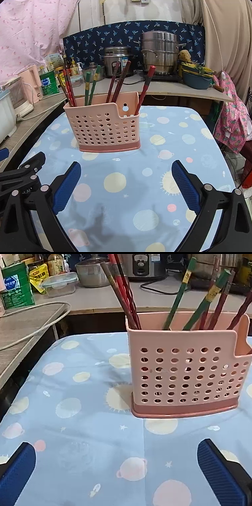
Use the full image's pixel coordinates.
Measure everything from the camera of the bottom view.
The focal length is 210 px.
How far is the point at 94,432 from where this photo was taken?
300 mm

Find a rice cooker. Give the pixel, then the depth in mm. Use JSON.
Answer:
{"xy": [141, 258], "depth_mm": 756}

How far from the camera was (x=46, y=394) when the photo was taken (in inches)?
14.58

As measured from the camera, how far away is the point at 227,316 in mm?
275

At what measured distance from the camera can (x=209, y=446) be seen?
10.1 centimetres

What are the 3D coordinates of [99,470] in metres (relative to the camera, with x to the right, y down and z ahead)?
(-0.034, 0.119, 0.252)

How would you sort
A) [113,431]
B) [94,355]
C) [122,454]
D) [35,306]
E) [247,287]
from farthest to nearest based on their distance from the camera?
[247,287], [35,306], [94,355], [113,431], [122,454]

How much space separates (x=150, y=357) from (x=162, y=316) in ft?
0.229

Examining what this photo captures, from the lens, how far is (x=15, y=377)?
43.1cm

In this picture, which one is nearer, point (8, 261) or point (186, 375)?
point (186, 375)

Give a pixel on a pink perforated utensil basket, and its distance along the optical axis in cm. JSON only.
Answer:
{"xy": [184, 376], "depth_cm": 27.2}

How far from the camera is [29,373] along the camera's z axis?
0.469 metres

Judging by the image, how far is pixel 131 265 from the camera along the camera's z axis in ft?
2.581

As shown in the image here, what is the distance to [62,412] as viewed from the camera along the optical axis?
1.096ft

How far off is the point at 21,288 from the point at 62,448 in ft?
2.021

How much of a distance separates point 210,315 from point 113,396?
0.210 metres

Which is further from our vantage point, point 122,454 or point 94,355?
point 94,355

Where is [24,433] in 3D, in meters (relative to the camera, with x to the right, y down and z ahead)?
(-0.166, 0.088, 0.299)

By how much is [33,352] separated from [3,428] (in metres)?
0.272
